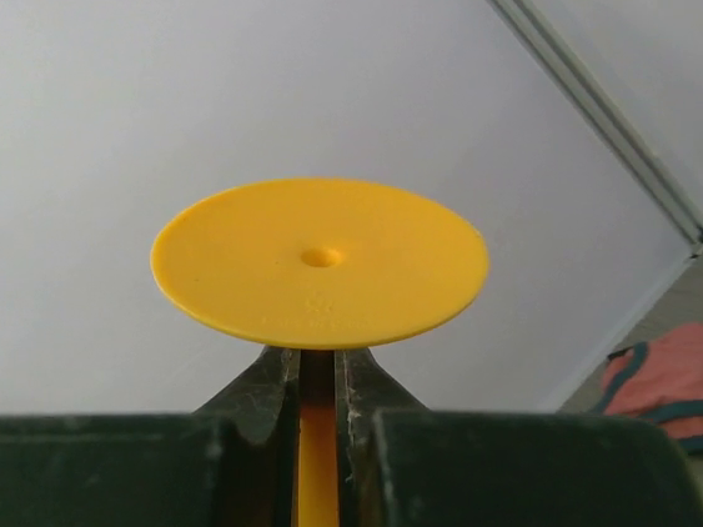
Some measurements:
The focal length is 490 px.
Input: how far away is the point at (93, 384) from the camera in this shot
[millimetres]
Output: 650 millimetres.
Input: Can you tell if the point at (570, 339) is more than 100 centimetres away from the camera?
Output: No.
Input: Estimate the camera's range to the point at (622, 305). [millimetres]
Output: 780 millimetres.
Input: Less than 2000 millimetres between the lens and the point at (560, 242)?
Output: Yes.
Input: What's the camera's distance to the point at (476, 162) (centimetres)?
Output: 70.0 centimetres.
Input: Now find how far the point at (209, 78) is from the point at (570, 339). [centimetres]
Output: 64.6 centimetres.
